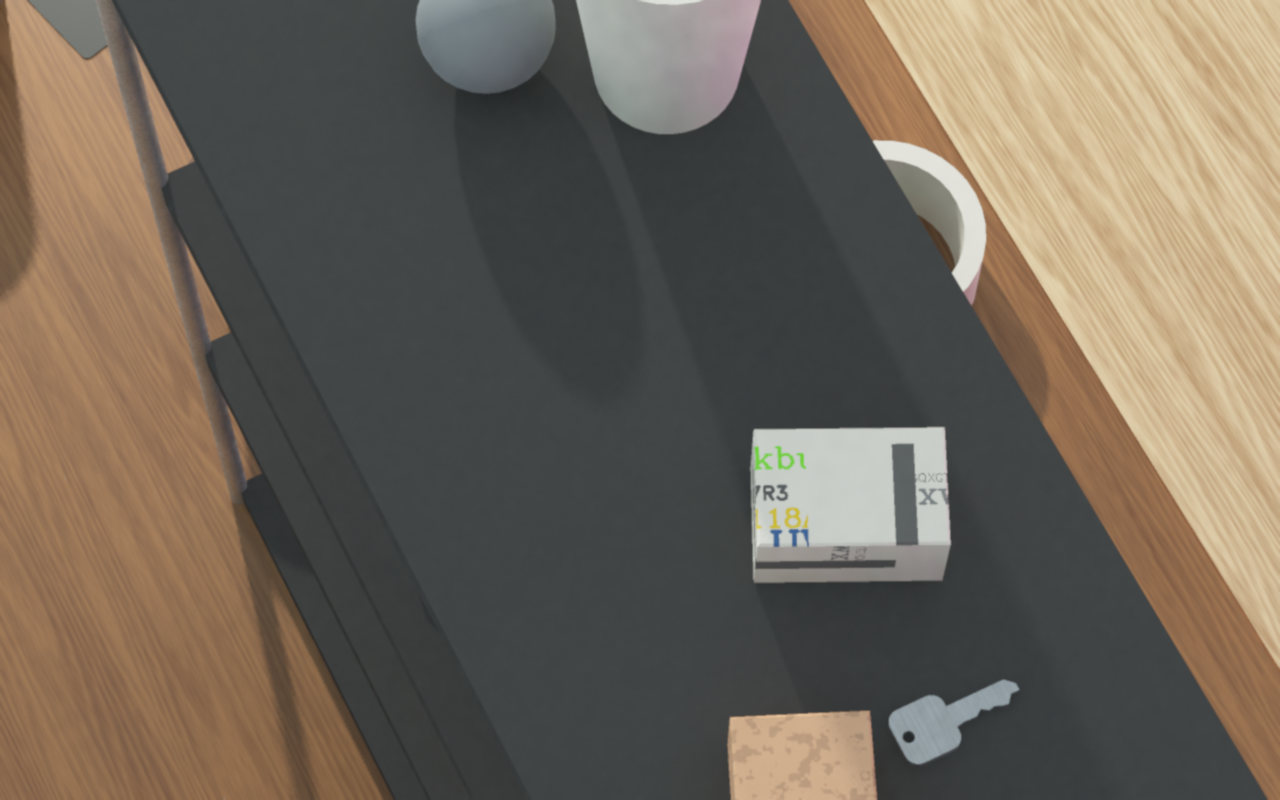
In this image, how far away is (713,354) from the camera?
121.3 cm

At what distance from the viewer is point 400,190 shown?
123.7 centimetres

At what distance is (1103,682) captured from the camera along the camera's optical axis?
1.169 m

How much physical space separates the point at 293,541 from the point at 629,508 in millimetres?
535

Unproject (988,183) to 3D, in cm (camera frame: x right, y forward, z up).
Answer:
(24.0, 252.2, 14.9)

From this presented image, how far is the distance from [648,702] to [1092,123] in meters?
1.438

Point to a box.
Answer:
(849,505)

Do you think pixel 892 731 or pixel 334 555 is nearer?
pixel 892 731

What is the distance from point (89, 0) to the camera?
5.999 feet

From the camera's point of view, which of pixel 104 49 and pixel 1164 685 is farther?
pixel 104 49

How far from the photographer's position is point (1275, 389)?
246.3cm

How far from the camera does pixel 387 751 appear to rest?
5.456 ft

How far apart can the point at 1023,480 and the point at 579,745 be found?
0.170m

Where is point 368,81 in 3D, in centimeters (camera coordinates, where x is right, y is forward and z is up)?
(-9.3, 125.3, 10.9)

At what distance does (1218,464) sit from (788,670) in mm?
1316

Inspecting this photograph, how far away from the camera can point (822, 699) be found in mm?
1167

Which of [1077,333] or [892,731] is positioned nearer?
[892,731]

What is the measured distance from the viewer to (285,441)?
1.548 meters
